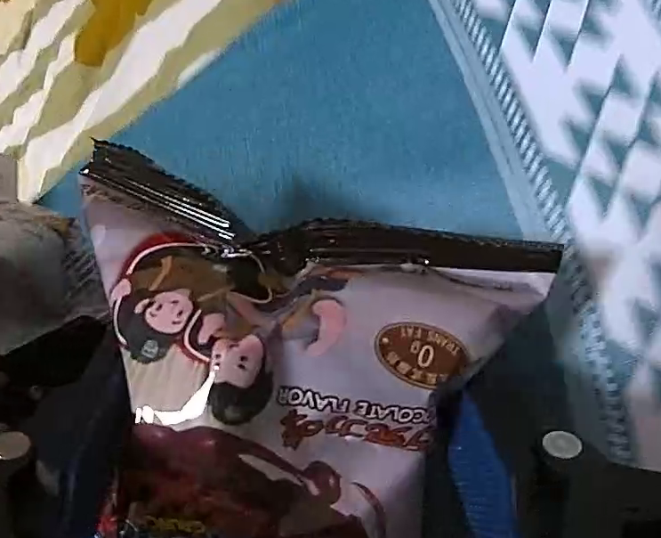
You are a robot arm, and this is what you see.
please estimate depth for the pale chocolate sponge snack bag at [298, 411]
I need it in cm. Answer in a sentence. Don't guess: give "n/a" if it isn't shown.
It's 9.4 cm away.
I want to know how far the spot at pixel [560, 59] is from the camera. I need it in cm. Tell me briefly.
Depth: 13.0 cm.
